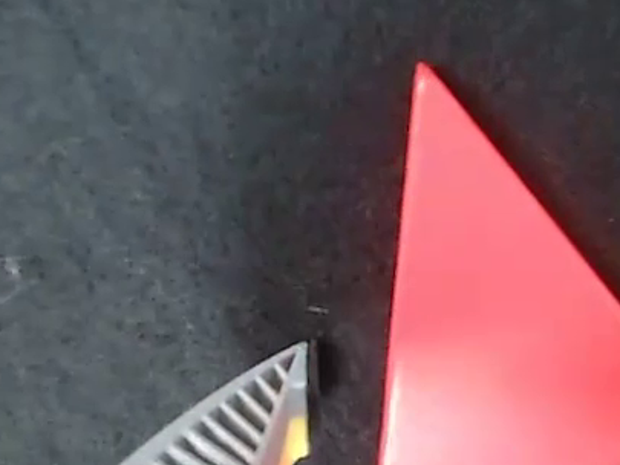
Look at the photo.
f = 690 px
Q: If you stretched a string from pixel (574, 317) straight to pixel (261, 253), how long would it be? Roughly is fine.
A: Just about 5 cm.
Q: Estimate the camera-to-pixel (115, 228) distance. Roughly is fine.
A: About 12 cm from the camera.
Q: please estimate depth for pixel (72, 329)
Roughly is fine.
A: Approximately 12 cm.
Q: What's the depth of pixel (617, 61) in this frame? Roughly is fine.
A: 10 cm, roughly.
